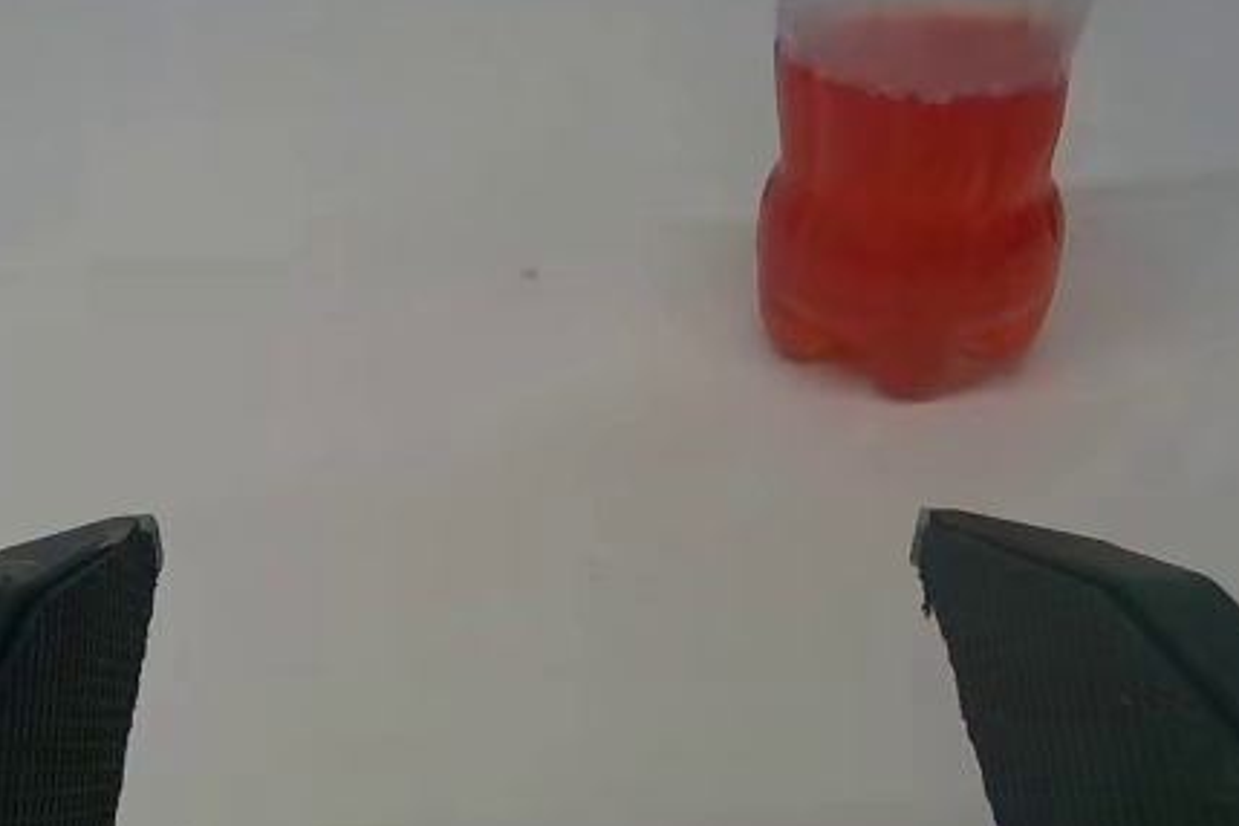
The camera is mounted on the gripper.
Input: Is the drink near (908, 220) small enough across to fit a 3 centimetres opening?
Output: no
